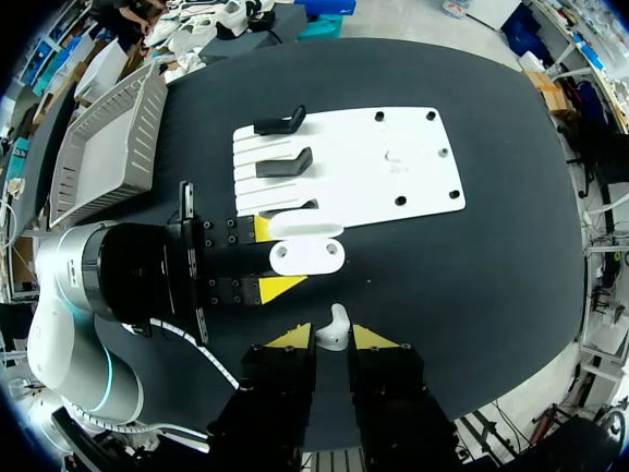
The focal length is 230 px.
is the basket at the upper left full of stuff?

No, it looks empty.

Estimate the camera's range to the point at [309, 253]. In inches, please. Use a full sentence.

The distance between the camera and the point at [309, 253] comes out to 6.0 in.

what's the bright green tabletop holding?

The tabletop is dark grey or black, not green, and it holds white parts and a basket.

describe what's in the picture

Two black grippers with yellow-tipped fingers work over a dark table holding white plastic parts, a flat white board with black pieces on it, and a light-colored basket, with a cluttered room around it.

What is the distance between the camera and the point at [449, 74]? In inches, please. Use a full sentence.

The point at [449, 74] is at a depth of 11.2 in.

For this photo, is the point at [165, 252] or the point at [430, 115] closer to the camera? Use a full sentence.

Between the point at [165, 252] and the point at [430, 115], the one closer to the camera is the point at [165, 252].

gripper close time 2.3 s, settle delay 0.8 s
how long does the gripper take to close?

2.3 s

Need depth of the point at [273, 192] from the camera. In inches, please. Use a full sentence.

The photo places the point at [273, 192] at a depth of 10.9 in.

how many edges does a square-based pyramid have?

8 edges

